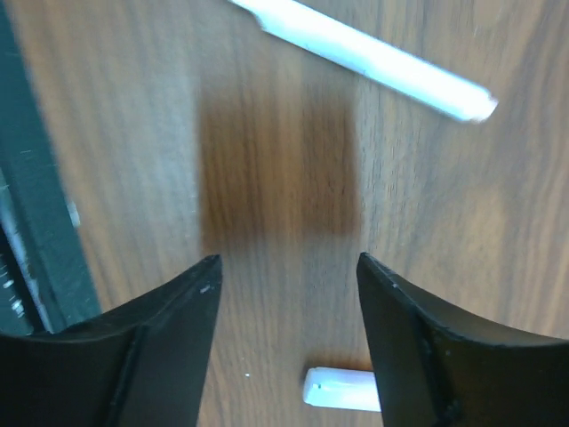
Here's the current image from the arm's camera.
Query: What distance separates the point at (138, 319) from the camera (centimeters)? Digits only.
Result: 7.9
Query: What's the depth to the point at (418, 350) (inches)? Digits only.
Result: 3.0
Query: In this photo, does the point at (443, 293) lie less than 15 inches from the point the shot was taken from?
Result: yes
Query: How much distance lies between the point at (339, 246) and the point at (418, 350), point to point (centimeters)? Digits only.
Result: 9.1
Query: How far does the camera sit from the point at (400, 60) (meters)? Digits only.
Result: 0.131
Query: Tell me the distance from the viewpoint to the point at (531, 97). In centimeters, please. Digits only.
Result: 14.2
